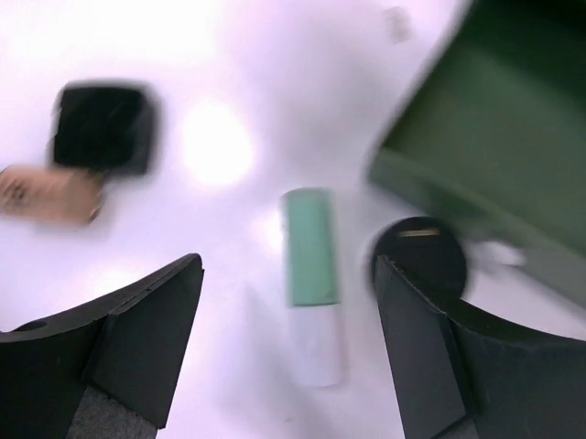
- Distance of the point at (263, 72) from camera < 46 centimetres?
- yes
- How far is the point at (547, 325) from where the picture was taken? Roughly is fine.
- 23 centimetres
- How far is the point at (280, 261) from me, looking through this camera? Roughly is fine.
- 24 centimetres
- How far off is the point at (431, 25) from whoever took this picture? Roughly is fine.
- 27 centimetres
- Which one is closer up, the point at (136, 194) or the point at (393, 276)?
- the point at (393, 276)
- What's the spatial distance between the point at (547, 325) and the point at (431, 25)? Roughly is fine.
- 22 centimetres
